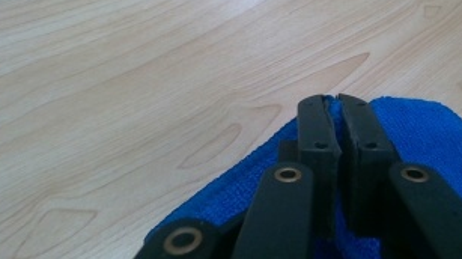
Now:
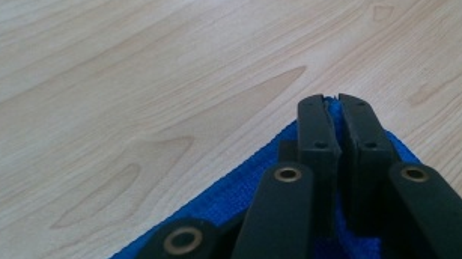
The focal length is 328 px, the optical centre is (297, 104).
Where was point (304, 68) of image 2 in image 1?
[368, 54]
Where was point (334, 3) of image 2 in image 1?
[390, 1]
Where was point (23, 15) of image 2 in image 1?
[138, 3]
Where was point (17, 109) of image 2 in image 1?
[142, 76]
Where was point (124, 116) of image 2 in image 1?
[224, 86]
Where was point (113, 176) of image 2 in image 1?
[221, 132]
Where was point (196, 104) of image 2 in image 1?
[281, 79]
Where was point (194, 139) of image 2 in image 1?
[282, 107]
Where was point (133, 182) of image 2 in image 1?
[237, 138]
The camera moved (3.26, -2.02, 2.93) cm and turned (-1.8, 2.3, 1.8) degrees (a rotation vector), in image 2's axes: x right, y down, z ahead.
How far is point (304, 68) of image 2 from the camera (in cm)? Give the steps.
In image 1: (368, 54)
Lens distortion: small
Without the rotation = (368, 54) rotated by (1.8, -2.3, -1.8) degrees = (353, 42)
Parallax in x = 353 − 304 = 49 px
Pixels from centre = 353 − 297 = 56 px
Depth = (focal length × move right − pixels from centre × move ahead) ÷ parallax = (328 × 3.26 − 56 × 2.93) ÷ 49 = (1069.28 − 164.08) ÷ 49 = 905.2 ÷ 49 = 18.5 cm
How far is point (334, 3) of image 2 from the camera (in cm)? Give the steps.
In image 1: (390, 1)
Lens distortion: small
Without the rotation = (390, 1) rotated by (1.8, -2.3, -1.8) degrees = (373, -12)
Parallax in x = 373 − 334 = 39 px
Pixels from centre = 373 − 297 = 76 px
Depth = (focal length × move right − pixels from centre × move ahead) ÷ parallax = (328 × 3.26 − 76 × 2.93) ÷ 39 = (1069.28 − 222.68) ÷ 39 = 846.6 ÷ 39 = 21.7 cm
